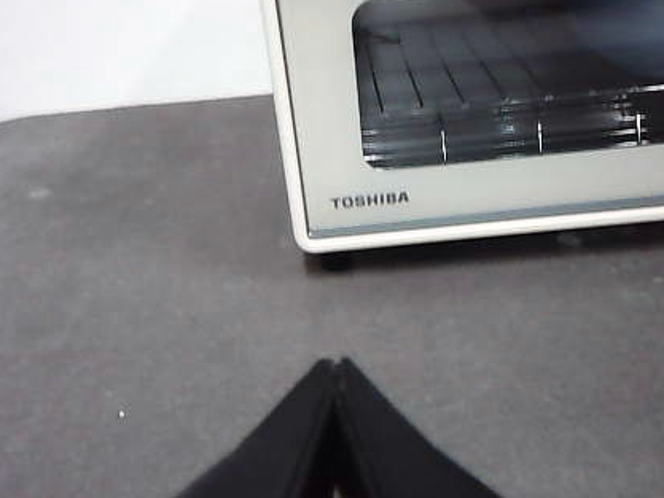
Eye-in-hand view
please estimate depth for the spot at (266, 334)
Answer in mm. Just the number.

380

How much farther off is the spot at (171, 242) than the closed oven at (314, 77)? Answer in mm. Just the number.

133

I'd like the distance from the camera to the spot at (123, 256). Answer in mm. Just the number.

470

State how much farther from the camera the spot at (206, 88) is than the spot at (373, 282). Answer in mm. Just the number.

332

